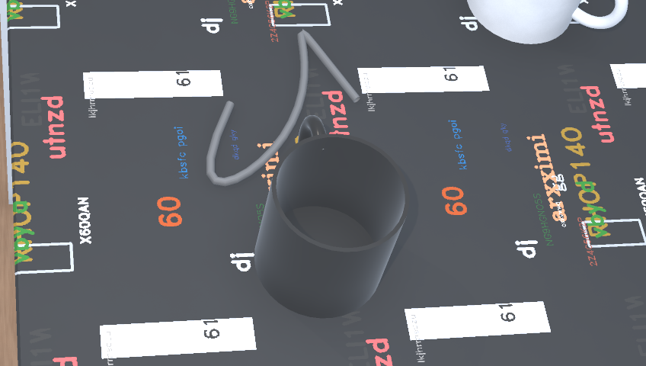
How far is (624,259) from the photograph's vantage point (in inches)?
40.47

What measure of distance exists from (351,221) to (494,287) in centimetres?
11.3

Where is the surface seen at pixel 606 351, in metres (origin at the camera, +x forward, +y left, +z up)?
(0.982, -0.200, -0.119)

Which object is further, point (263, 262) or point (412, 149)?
point (412, 149)

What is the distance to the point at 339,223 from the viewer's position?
1.00 m

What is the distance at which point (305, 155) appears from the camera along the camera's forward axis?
3.084 feet

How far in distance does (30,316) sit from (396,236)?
24.9 centimetres

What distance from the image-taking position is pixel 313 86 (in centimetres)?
106.8

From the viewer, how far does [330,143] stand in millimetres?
937

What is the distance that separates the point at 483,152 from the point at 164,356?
0.982 feet

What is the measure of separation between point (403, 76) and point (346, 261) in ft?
0.79

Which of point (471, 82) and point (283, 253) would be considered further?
point (471, 82)

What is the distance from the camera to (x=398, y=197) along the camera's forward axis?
3.053 ft

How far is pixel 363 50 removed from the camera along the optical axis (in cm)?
109.5

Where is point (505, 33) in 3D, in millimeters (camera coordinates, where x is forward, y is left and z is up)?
(1121, -147, 120)

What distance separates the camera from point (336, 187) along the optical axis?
98.2cm

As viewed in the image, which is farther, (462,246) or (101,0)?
(101,0)

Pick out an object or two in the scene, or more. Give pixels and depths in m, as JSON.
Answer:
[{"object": "mug", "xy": [331, 211], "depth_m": 1.004}]
